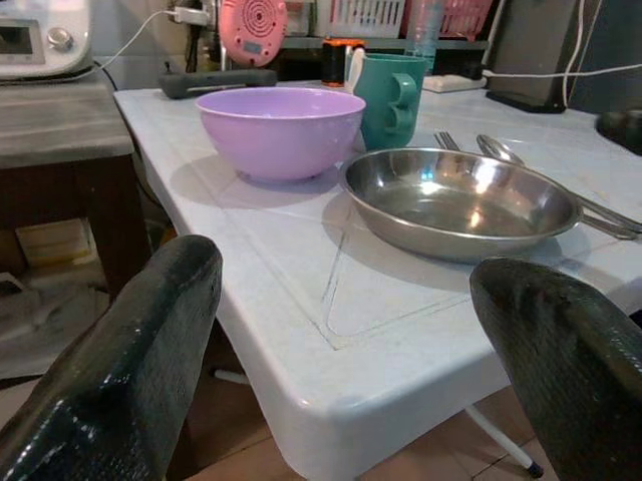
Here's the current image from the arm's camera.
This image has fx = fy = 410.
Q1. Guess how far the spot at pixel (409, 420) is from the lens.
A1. 175mm.

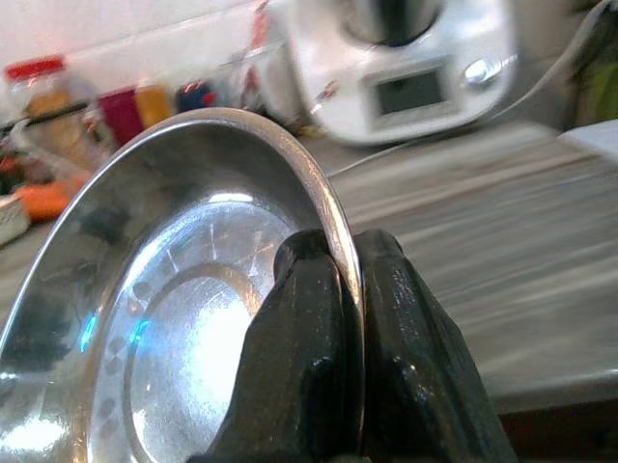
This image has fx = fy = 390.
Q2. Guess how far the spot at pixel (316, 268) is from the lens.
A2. 75mm.

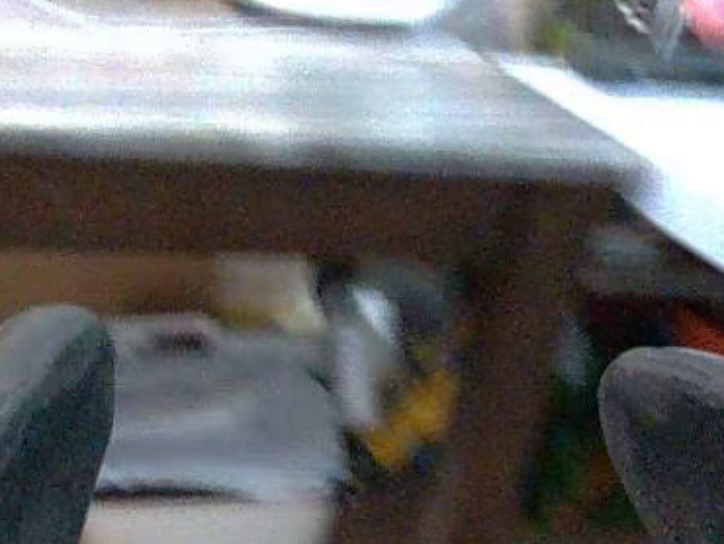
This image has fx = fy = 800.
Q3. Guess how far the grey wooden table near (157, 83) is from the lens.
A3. 532mm.

